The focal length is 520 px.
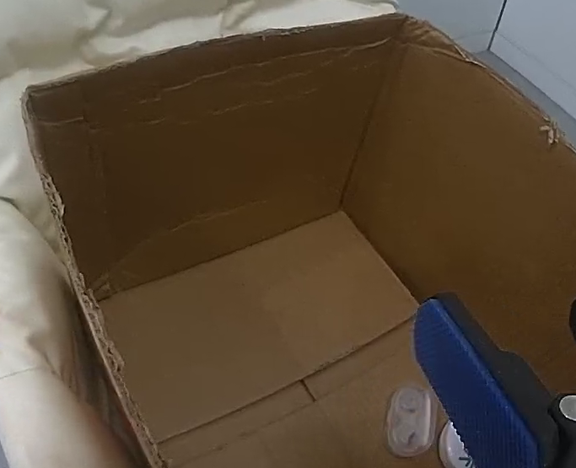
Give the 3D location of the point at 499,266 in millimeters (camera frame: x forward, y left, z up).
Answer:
(359, -156, -28)

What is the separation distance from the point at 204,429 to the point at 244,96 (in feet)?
0.769

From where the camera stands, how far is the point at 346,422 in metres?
0.374

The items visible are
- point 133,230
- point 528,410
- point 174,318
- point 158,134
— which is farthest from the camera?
point 174,318

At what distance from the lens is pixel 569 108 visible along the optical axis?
4.619 feet

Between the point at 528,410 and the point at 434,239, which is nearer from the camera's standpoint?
the point at 528,410

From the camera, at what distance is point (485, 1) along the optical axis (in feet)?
4.538

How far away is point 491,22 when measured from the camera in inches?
58.57

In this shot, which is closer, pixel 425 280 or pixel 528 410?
pixel 528 410

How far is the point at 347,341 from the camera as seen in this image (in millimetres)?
416

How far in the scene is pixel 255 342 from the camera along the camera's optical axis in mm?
402

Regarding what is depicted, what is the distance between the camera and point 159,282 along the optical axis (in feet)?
1.374

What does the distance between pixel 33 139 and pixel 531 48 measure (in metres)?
1.609

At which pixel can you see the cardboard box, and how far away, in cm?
[239, 120], 34.0 cm

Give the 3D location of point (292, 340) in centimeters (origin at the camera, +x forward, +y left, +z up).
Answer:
(41.0, -0.5, -8.5)

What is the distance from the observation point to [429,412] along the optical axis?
1.224 feet

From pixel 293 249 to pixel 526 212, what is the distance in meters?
0.212

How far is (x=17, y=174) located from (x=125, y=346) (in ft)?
0.502
